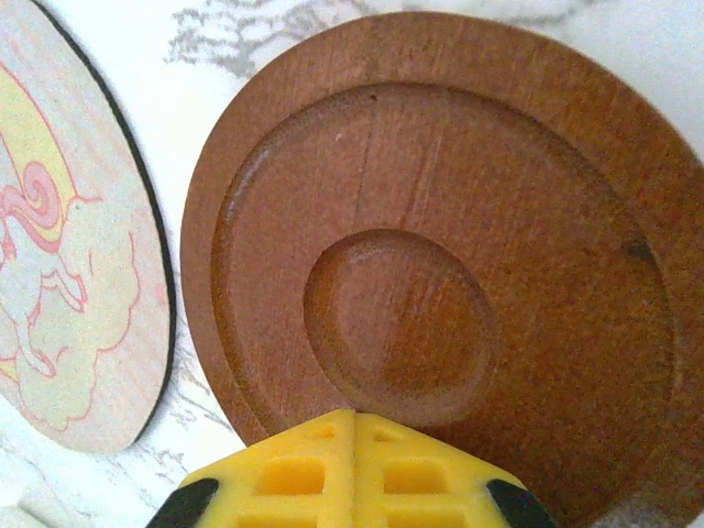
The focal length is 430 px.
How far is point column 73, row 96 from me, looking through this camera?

12.3 centimeters

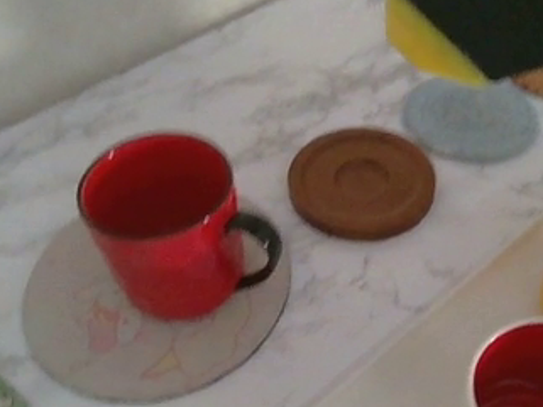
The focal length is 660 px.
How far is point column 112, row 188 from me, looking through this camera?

41.6 centimeters

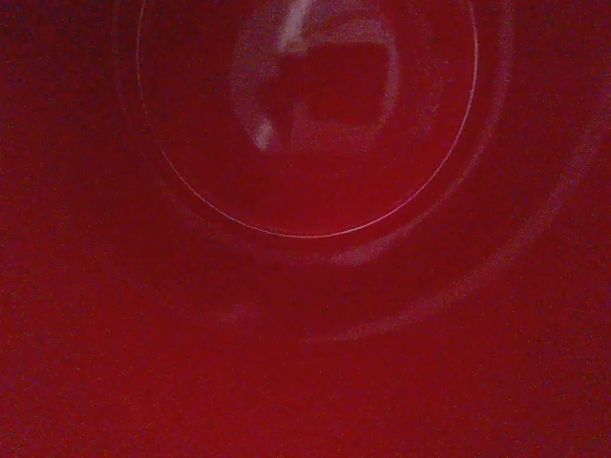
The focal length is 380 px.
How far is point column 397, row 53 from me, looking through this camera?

8.5 centimeters

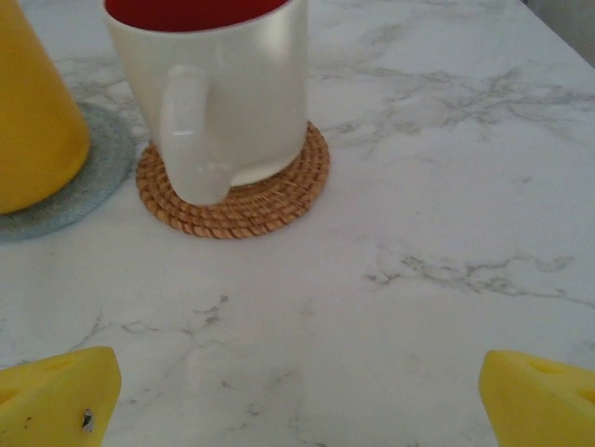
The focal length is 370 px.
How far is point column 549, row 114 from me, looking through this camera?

23.5 centimeters

